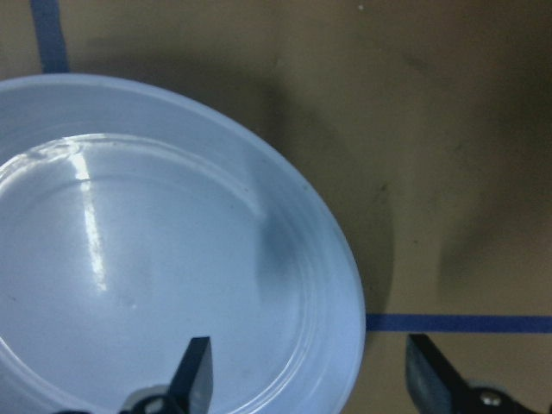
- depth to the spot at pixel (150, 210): 6.3 in.
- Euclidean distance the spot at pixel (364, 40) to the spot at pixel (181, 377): 5.0 in.
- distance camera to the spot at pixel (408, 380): 5.8 in.
